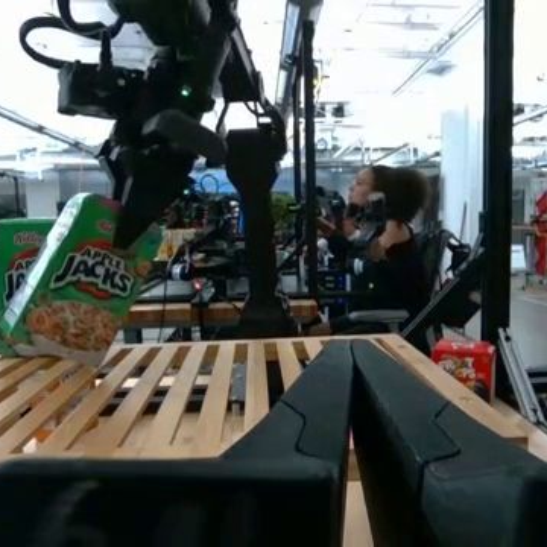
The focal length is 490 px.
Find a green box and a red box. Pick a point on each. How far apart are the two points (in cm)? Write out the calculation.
Green box: at (64, 318), depth ≈ 39.1 cm
Red box: at (465, 357), depth ≈ 62.2 cm
Gap in the image plane ≈ 39.9 cm
Depth gap = 62.2 - 39.1 = 23.1 cm
Distance = sqrt(gap in the image plane^2 + depth gap^2) = sqrt(39.9^2 + 23.1^2) = 46.1 cm
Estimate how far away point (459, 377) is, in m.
0.626
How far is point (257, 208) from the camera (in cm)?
69.4
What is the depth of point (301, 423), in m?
0.067
